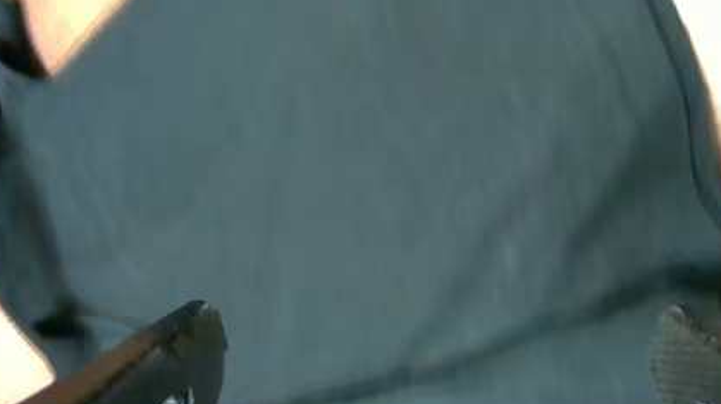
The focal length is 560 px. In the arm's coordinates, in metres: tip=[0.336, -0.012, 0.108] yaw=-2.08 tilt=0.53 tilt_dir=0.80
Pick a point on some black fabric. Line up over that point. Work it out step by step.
Black fabric: at (367, 141)
Where the gripper would land: (608, 143)
Error right in the image ≈ -0.105 m
Error up in the image ≈ -0.017 m
Image right, in the arm's axes = (cos(yaw), sin(yaw)) = (cos(-2.08), sin(-2.08)) = (-0.487, -0.873)
Image up, in the arm's axes = (-sin(yaw), cos(yaw)) = (0.873, -0.487)
Move = error right * image right + error up * image up = -0.105 * (-0.487, -0.873) + (-0.017) * (0.873, -0.487) = (0.036, 0.100) m
Target = tip + move = (0.336, -0.012) + (0.036, 0.100) = (0.372, 0.088) m
Length of the move = sqrt(0.036^2 + 0.100^2) = 0.106 m
Lined up before the move (within 0.02 m)? 0.106 >= 0.02, so no
